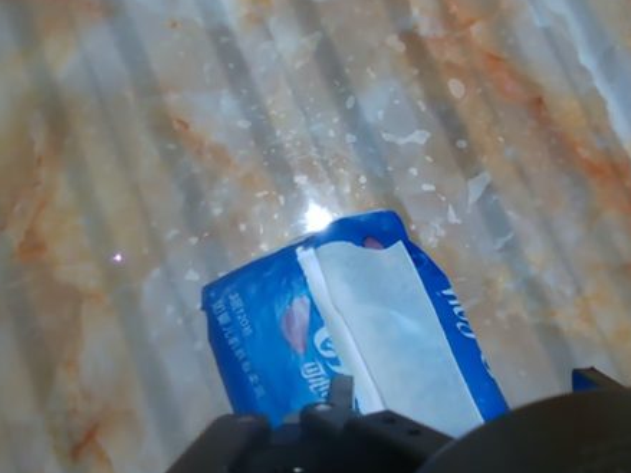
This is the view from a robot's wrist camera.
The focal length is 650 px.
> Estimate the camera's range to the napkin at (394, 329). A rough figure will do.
10 in
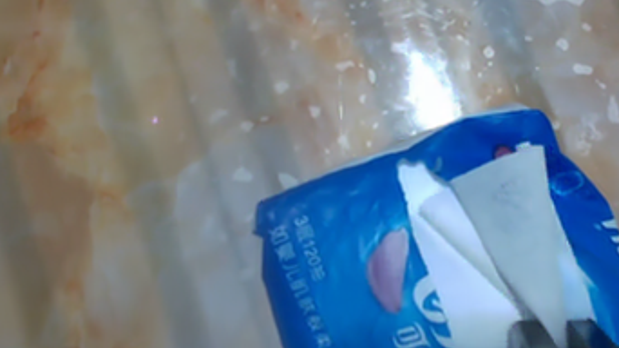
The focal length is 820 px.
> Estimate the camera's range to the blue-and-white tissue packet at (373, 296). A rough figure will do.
9 in
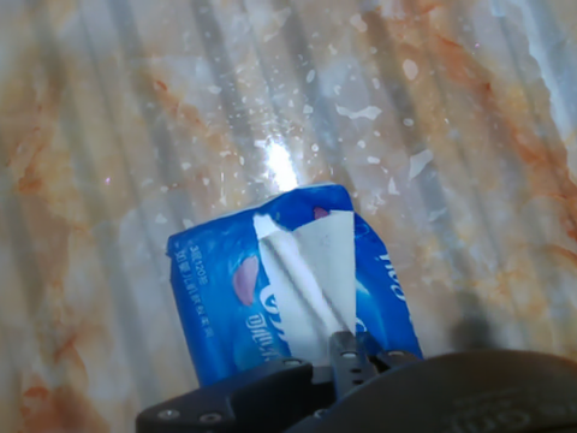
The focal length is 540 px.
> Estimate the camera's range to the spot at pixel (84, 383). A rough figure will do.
12 in
